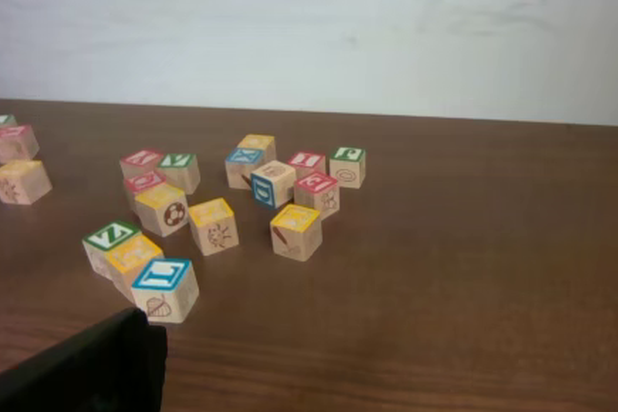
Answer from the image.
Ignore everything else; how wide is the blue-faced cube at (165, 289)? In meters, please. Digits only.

0.042

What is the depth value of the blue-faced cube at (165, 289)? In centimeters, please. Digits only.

29.7

